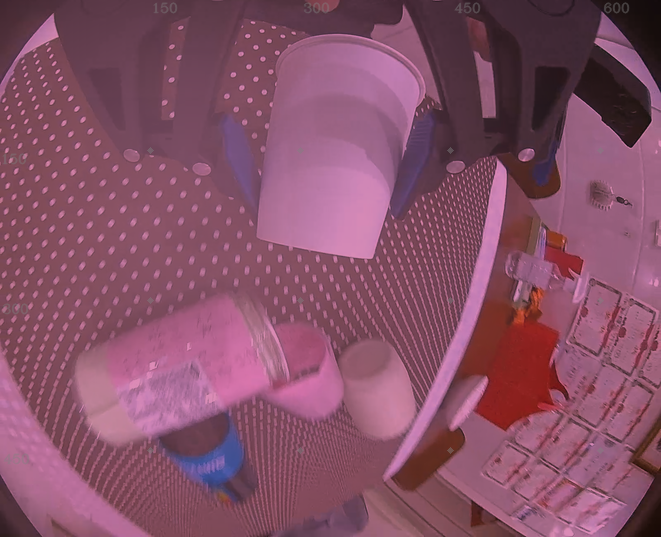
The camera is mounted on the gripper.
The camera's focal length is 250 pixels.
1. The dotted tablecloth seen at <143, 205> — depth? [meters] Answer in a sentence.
It's about 0.122 m away.
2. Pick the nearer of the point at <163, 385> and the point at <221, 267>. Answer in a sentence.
The point at <163, 385> is closer.
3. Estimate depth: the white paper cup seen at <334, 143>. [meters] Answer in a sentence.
The depth is 0.081 m.
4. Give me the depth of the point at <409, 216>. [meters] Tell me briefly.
0.247 m, roughly.
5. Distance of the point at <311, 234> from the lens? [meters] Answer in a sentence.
The point at <311, 234> sits about 0.092 m away.
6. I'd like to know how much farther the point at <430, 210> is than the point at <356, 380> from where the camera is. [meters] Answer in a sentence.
It's 0.047 m farther away.
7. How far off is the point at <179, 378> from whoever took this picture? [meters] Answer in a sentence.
It's about 0.107 m away.
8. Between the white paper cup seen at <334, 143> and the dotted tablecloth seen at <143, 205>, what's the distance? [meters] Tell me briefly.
Straight line: 0.123 m.
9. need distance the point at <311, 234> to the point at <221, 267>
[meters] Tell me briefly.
Around 0.101 m, point to point.
